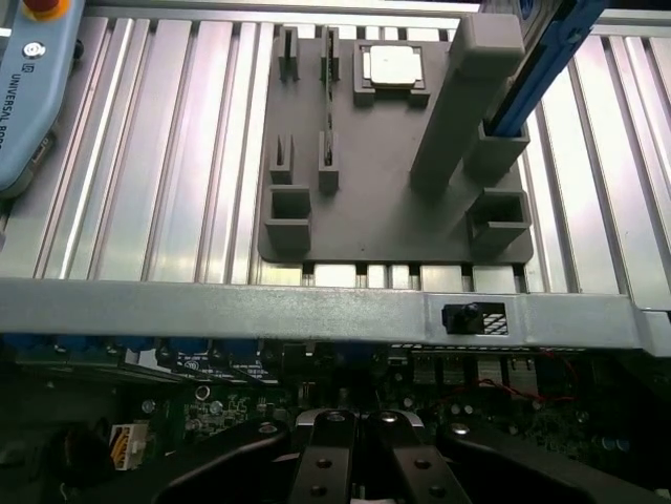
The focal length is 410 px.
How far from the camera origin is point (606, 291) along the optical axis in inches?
12.10

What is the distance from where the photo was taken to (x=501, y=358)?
240mm

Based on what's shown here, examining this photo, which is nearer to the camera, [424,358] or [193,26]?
[424,358]

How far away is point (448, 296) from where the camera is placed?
0.419 ft

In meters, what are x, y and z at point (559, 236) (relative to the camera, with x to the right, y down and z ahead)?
(0.178, -0.016, 0.325)

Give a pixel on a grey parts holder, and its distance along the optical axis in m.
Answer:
(389, 210), 0.322 m

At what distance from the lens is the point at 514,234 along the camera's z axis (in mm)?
283

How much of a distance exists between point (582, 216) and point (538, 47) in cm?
15.5

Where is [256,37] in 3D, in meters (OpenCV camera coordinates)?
(-0.075, -0.209, 0.391)

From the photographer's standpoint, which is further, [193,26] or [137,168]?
[193,26]

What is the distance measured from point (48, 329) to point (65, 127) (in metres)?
0.300

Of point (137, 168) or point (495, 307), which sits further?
point (137, 168)

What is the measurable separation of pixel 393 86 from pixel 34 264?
0.313m

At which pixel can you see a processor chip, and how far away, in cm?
(393, 66), 35.1 cm

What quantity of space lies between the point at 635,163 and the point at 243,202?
0.334m

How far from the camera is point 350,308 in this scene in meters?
0.125

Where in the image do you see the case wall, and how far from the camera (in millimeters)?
(315, 307), 124 millimeters

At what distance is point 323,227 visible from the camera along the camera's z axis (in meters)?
0.315

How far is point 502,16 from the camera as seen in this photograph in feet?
0.671

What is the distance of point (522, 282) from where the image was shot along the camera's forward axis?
1.025 feet
